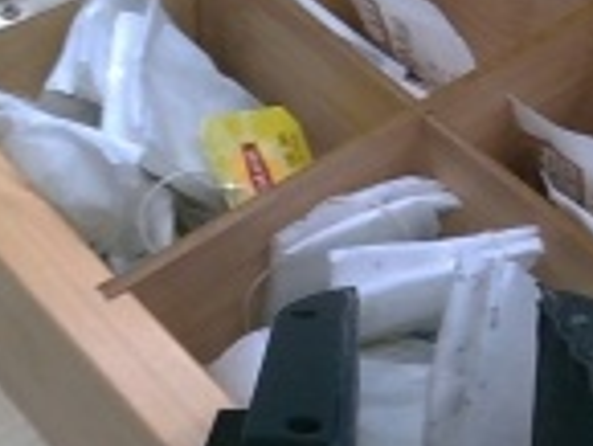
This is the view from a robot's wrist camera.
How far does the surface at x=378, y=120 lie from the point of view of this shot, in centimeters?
around 18.4 centimeters

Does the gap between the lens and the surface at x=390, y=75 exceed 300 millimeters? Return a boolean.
false

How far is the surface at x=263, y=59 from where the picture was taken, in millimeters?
around 204 millimeters

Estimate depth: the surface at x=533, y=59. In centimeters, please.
around 19.1 centimeters

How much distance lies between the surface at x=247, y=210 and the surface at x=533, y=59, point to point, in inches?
around 3.0 inches

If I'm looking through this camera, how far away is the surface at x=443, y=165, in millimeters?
around 173 millimeters

